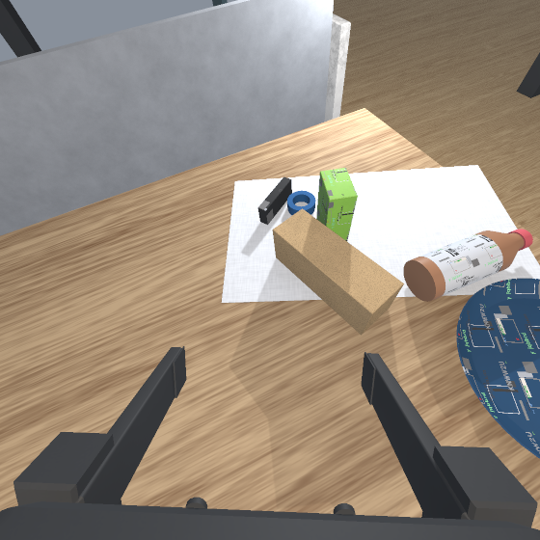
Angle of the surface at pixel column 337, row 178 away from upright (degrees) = 90
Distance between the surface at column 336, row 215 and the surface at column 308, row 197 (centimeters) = 13.5
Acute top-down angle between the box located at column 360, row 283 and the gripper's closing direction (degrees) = 48
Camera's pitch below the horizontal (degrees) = 57
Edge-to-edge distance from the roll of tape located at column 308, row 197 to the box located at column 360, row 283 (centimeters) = 4.9
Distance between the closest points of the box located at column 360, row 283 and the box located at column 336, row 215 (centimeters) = 0.6
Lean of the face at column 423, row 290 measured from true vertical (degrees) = 0
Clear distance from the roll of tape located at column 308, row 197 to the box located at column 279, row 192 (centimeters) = 0.8
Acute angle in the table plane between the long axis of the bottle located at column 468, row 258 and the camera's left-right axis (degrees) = 21
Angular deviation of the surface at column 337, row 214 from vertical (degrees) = 0
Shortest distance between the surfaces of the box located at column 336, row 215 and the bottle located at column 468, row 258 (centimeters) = 9.3
